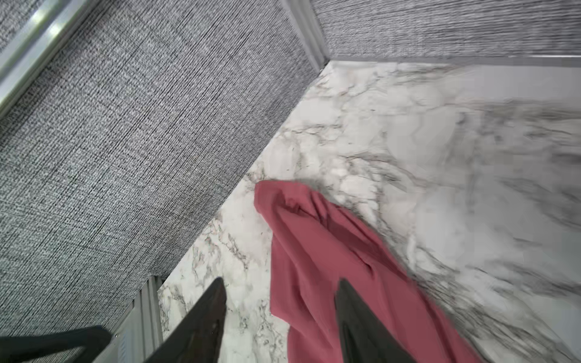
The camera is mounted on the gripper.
- Could you tell me how far to the left or right the cloth at <330, 251> is from the fingers?
- 65 mm right
